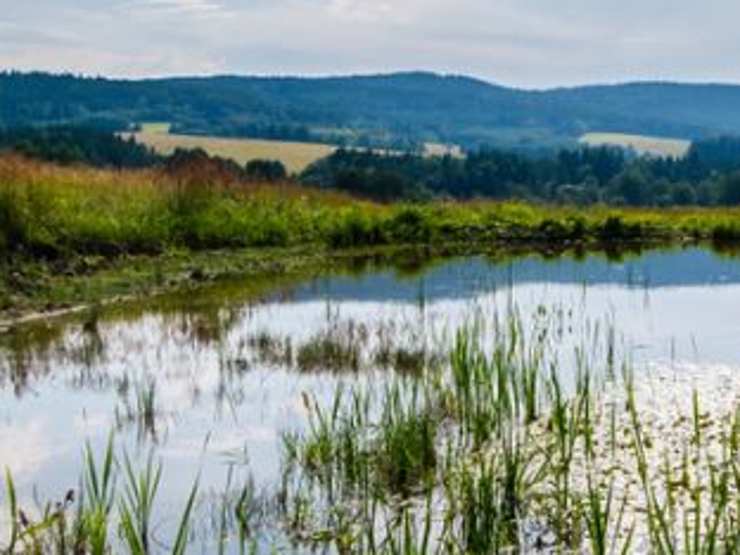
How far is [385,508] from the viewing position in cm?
719

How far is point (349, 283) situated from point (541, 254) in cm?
810

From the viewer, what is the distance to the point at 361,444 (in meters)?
8.53

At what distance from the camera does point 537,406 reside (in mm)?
9856

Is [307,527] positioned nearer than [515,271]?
Yes

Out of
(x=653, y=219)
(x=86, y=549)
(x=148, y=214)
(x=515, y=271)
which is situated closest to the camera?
(x=86, y=549)

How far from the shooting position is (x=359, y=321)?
621 inches

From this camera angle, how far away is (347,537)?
6028 millimetres

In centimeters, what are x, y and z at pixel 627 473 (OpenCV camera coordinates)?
(172, 131, 752)

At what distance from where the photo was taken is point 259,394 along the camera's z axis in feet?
36.7

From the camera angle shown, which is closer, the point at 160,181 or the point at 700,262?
the point at 700,262

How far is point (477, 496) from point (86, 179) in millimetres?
26414

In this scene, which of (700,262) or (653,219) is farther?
(653,219)

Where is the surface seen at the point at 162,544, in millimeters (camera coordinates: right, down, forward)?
(-1185, 1553, 6929)

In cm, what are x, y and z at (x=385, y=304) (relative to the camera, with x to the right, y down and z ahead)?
(26, 42, 1776)

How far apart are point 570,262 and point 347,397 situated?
15981 millimetres

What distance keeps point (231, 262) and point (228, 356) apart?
11.9 m

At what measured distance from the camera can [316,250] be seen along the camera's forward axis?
93.7 ft

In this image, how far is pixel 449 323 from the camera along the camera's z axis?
49.8 ft

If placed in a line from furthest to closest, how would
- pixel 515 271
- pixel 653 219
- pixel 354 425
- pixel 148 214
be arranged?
pixel 653 219 → pixel 148 214 → pixel 515 271 → pixel 354 425

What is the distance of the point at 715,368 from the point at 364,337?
4433 mm

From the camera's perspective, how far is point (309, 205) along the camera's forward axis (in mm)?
35648

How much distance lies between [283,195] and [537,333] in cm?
2324
